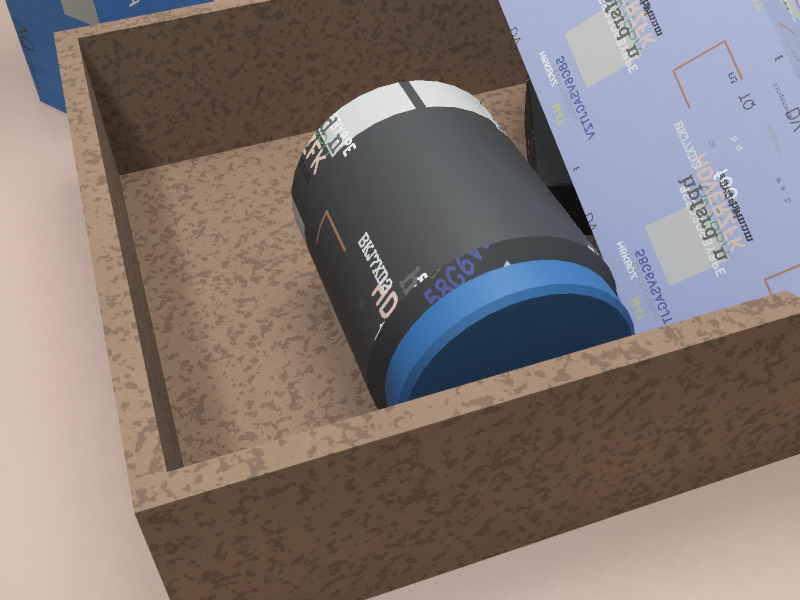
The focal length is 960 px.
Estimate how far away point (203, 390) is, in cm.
35.8
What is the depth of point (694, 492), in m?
0.319
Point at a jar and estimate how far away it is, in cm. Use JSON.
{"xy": [444, 245], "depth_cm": 28.3}
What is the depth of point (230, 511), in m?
0.246
